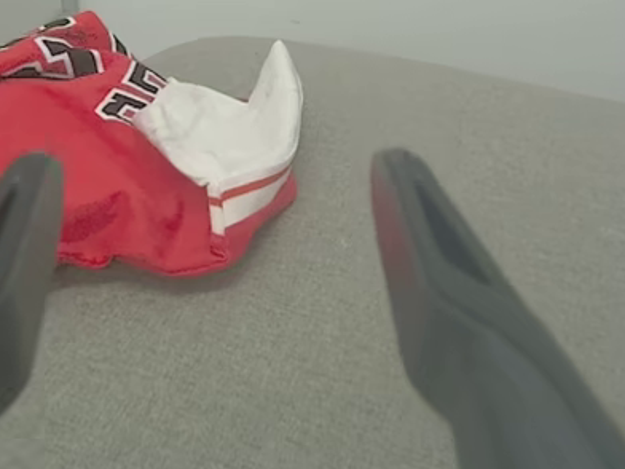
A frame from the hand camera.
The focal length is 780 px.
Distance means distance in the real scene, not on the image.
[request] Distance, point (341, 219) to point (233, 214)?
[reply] 6.6 cm or so.
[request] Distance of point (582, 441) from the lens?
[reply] That's 6.7 cm.
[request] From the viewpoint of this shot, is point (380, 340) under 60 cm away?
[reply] Yes.
